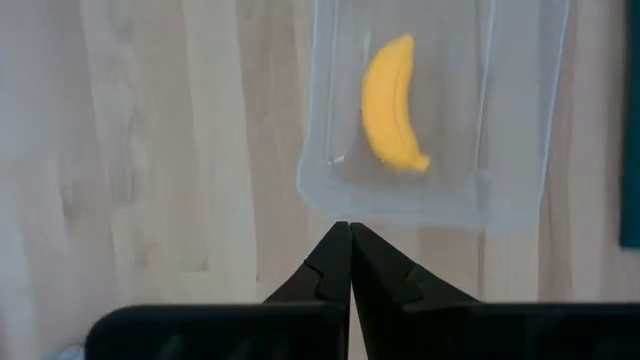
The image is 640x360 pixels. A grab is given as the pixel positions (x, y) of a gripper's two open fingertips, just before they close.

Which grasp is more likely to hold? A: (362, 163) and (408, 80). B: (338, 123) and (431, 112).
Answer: B

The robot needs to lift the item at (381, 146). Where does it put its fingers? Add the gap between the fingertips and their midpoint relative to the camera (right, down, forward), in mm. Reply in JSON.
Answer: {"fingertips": [[347, 118], [418, 106]], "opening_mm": 54, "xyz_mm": [45, -53, 244]}

